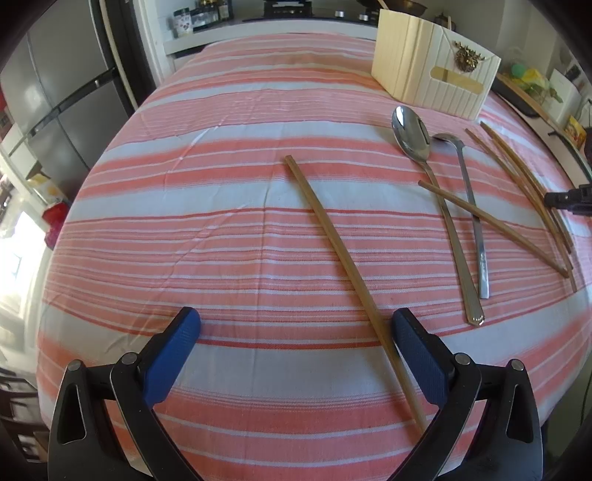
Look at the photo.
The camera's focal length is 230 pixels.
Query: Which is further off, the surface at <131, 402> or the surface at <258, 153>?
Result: The surface at <258, 153>
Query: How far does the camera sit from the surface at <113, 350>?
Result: 9.4 centimetres
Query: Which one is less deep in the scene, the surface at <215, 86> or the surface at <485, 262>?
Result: The surface at <485, 262>
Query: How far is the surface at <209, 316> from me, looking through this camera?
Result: 10.9 centimetres
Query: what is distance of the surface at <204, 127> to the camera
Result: 19.3 centimetres
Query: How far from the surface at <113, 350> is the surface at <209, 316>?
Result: 7.2 centimetres
